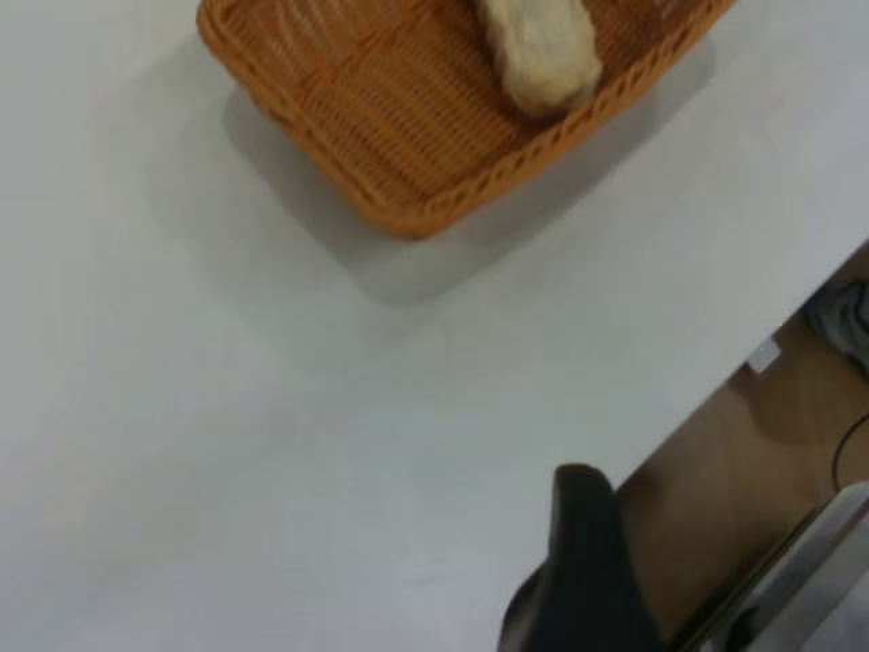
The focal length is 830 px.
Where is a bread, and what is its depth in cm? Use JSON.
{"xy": [550, 67], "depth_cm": 50.7}
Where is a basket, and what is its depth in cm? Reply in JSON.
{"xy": [384, 87], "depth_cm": 54.5}
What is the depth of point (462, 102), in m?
0.54
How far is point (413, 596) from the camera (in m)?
0.43
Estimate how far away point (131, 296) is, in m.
0.50
